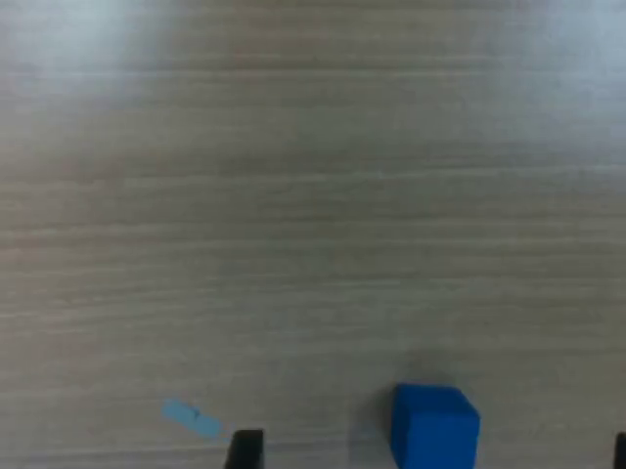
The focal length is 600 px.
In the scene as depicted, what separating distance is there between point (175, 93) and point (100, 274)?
0.233 feet

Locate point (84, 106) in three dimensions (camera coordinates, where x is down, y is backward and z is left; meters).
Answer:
(-0.046, -0.211, 0.079)

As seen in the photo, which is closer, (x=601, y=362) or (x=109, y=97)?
(x=109, y=97)

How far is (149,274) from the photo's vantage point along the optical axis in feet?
0.726

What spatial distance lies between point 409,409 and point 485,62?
0.129 meters

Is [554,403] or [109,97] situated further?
[554,403]

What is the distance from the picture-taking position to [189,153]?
216 mm

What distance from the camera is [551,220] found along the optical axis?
23.0cm

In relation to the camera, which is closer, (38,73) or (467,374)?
(38,73)

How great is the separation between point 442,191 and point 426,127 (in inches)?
0.96

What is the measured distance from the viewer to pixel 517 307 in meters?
0.234

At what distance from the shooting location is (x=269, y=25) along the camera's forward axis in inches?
8.33

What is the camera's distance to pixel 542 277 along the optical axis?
0.765 ft

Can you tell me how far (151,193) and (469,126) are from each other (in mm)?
119

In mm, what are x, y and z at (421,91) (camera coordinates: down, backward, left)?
(-53, -219, -40)

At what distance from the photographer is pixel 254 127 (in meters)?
0.216

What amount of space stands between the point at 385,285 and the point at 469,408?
0.053 m

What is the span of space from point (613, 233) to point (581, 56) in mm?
68

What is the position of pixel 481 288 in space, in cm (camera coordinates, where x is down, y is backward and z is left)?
(2.0, -23.2, -6.6)

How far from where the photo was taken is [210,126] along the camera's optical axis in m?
0.215

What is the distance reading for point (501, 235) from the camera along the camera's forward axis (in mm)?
230
